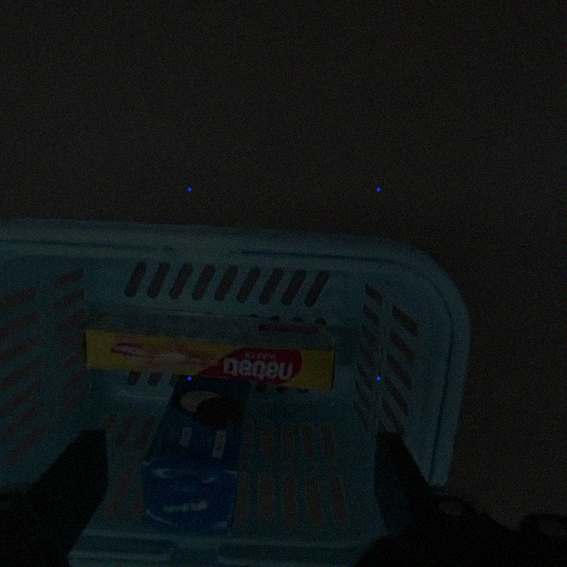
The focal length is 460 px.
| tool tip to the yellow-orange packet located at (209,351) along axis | 19.8cm |
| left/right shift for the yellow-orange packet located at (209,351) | left: 4.0cm |
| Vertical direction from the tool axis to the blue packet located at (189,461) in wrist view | down |
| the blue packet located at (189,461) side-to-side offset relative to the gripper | left: 4.5cm |
